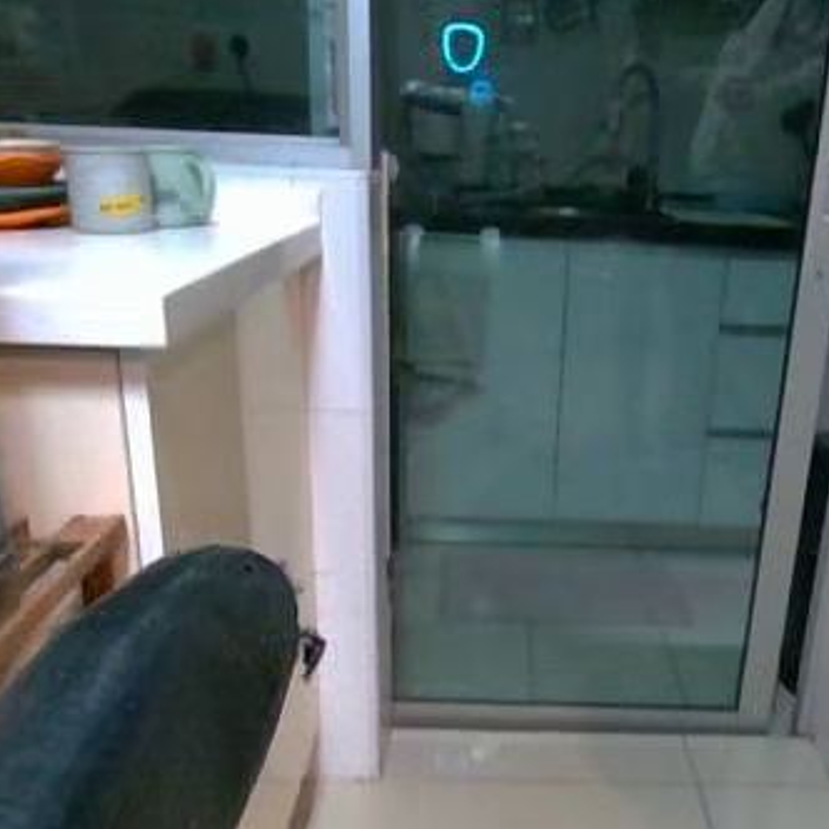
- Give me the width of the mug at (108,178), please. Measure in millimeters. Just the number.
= 71
